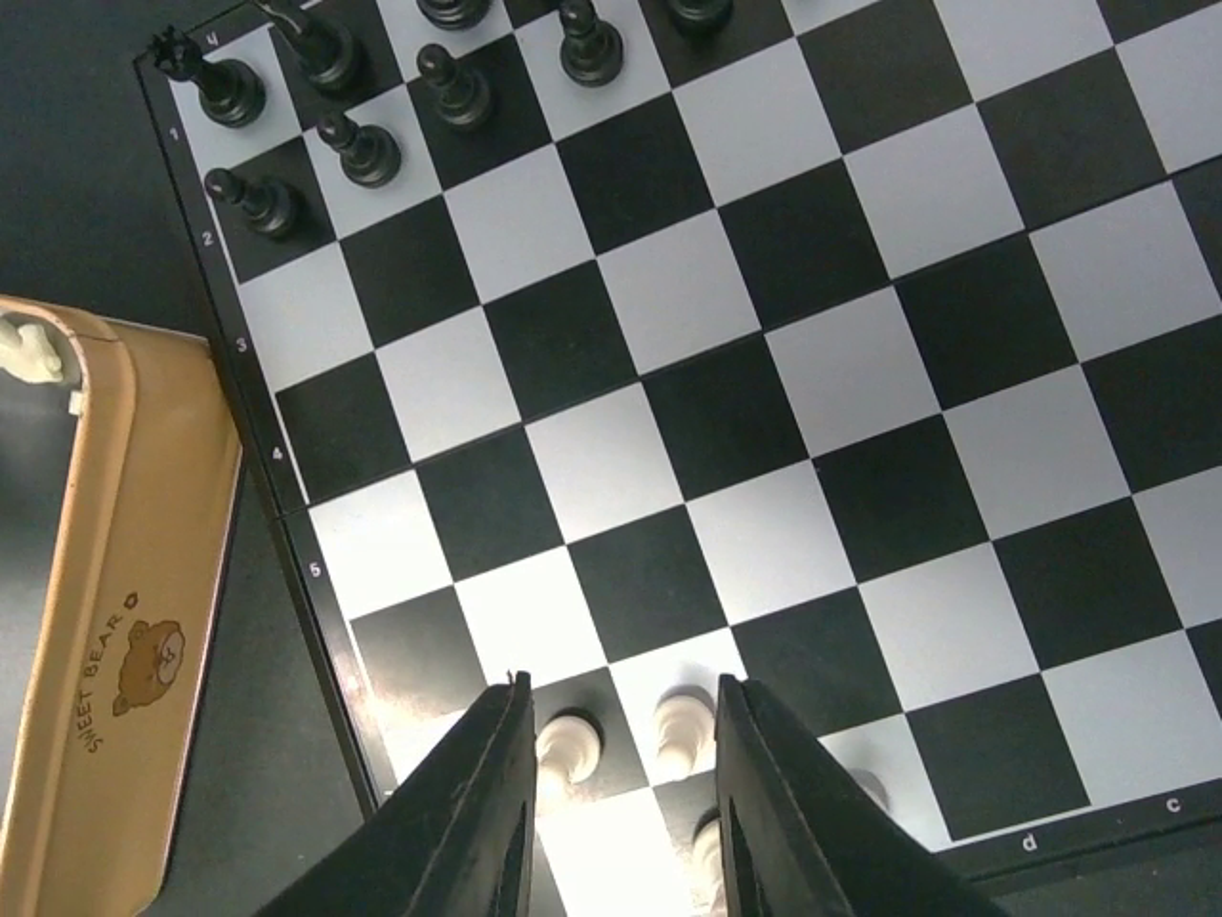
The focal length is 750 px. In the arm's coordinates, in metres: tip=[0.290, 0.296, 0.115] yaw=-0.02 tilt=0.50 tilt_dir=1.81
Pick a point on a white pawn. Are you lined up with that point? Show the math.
White pawn: pixel (684, 725)
Going straight down, the gripper lands at: (673, 608)
Offset right in the picture ~ 0.003 m
Offset up in the picture ~ -0.027 m
Picture right, in the arm's axes = (cos(yaw), sin(yaw)) = (cos(-0.02), sin(-0.02)) = (1.000, -0.020)
Picture up, in the arm's axes = (-sin(yaw), cos(yaw)) = (0.020, 1.000)
Move = offset right * picture right + offset up * picture up = 0.003 * (1.000, -0.020) + (-0.027) * (0.020, 1.000) = (0.002, -0.027) m
Goal = tip + move = (0.290, 0.296) + (0.002, -0.027) = (0.292, 0.269) m
Distance to move = sqrt(0.002**2 + (-0.027)**2) = 0.027 m
Lined up (within 0.02 m)? 0.027 >= 0.02, so no
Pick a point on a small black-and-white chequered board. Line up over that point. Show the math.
Small black-and-white chequered board: pixel (787, 358)
Going straight down, the gripper lands at: (673, 608)
Offset right in the picture ~ 0.028 m
Offset up in the picture ~ 0.061 m
Picture right, in the arm's axes = (cos(yaw), sin(yaw)) = (cos(-0.02), sin(-0.02)) = (1.000, -0.020)
Picture up, in the arm's axes = (-sin(yaw), cos(yaw)) = (0.020, 1.000)
Move = offset right * picture right + offset up * picture up = 0.028 * (1.000, -0.020) + 0.061 * (0.020, 1.000) = (0.029, 0.060) m
Goal = tip + move = (0.290, 0.296) + (0.029, 0.060) = (0.319, 0.356) m
Distance to move = sqrt(0.029**2 + 0.060**2) = 0.067 m
Already lined up (within 0.02 m)? 0.067 >= 0.02, so no
